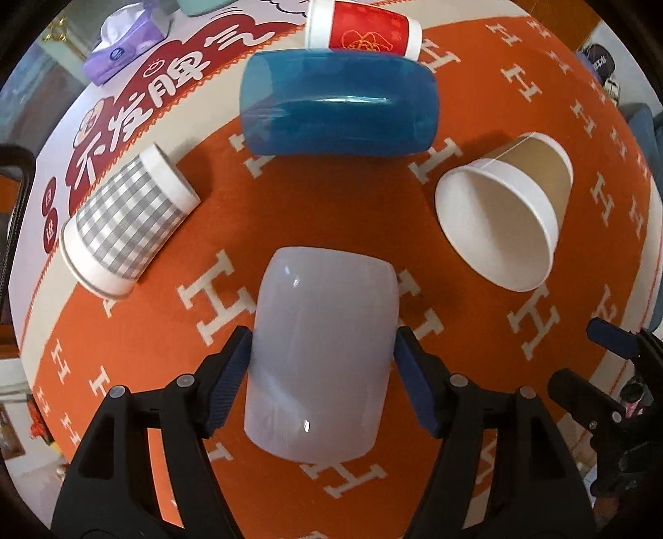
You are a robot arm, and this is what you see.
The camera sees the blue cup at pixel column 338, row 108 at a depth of 109 millimetres.
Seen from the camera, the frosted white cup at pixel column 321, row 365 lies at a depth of 93 millimetres.
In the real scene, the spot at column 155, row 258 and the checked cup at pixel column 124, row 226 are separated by 56 millimetres, point to point.
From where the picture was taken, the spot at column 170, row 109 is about 179 millimetres away.
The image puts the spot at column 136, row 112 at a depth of 186 millimetres.
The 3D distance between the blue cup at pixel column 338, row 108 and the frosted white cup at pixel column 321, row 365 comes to 117 millimetres.
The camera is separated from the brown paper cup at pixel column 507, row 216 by 99 millimetres.
